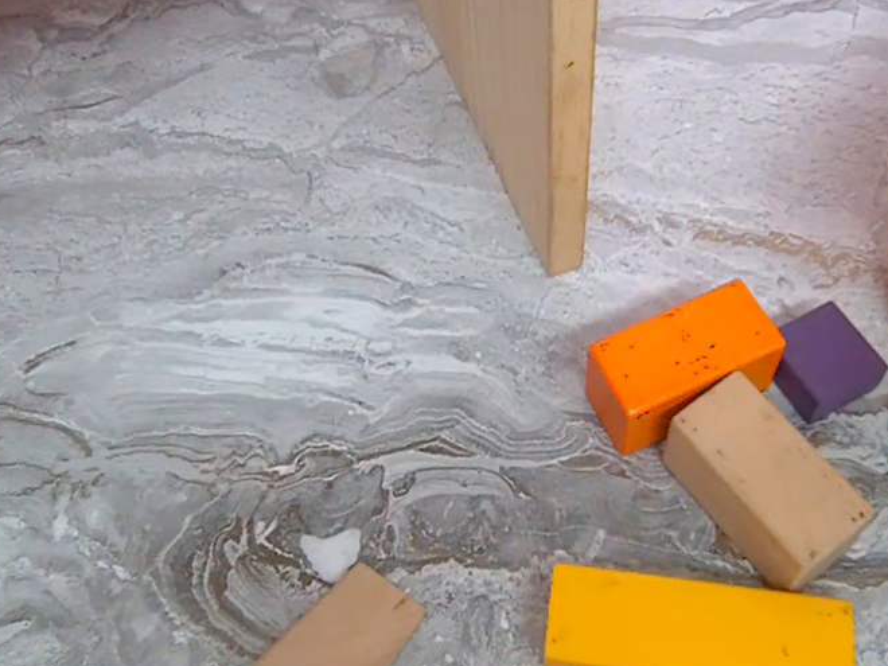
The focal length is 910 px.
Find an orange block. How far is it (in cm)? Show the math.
Position in the image: (712, 339)
Edges: (594, 409), (770, 322)
Apparent span = √((770 − 594)² + (409 − 322)²) = 196 px
Actual span ≈ 6.4 cm
Depth = focal length × actual span ÷ apparent span = 910 × 6.4 ÷ 196 = 29.7 cm
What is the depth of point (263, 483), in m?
0.328
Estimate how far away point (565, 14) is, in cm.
25.6
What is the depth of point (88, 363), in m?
0.360
